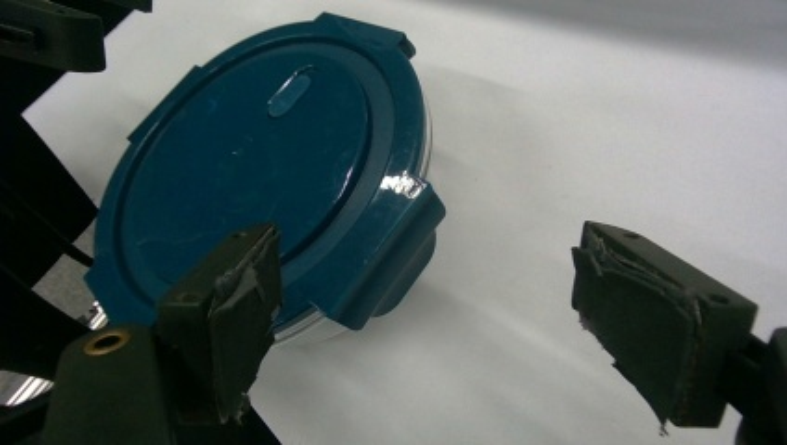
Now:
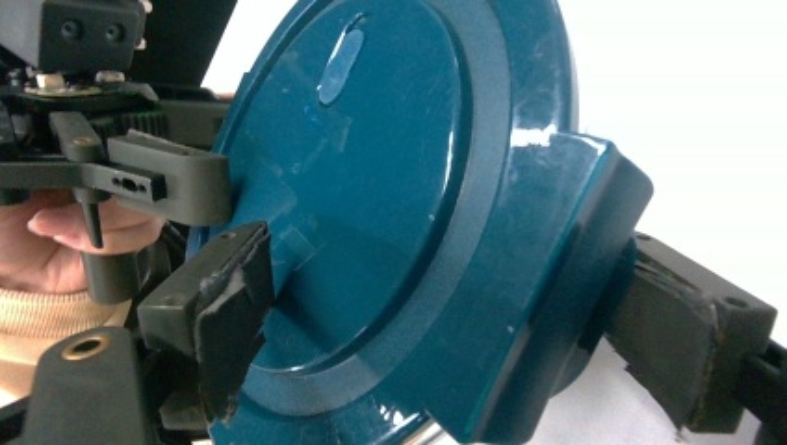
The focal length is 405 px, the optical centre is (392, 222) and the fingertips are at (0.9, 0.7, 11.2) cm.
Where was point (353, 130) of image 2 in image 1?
[290, 141]
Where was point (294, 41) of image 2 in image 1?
[249, 61]
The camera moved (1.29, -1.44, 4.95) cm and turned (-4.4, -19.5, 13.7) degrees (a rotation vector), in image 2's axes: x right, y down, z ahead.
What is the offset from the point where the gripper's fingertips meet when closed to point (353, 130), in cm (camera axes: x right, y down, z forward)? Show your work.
Same point in image 1: (290, 141)
Lens distortion: small
With the camera's turn undone = (290, 141) rotated by (4.4, 19.5, -13.7) degrees = (409, 121)
Parallax in x = 409 − 353 = 56 px
Pixels from centre = 409 − 392 = 17 px
Depth = (focal length × move right − pixels from centre × move ahead) ÷ parallax = (405 × 1.29 − 17 × 4.95) ÷ 56 = (522.45 − 84.15) ÷ 56 = 438.3 ÷ 56 = 7.8 cm
Right of the camera = (x − centre x) × depth ÷ focal length = (353 − 392) × 7.8 ÷ 405 = -0.8 cm
Down from the camera = (y − centre y) × depth ÷ focal length = (130 − 222) × 7.8 ÷ 405 = -1.8 cm
From the fingertips = (right, down, depth) − fingertips = (-0.8, -1.8, 7.8) − (0.9, 0.7, 11.2) = (-1.7, -2.5, -3.4) cm
Between the fingers? no
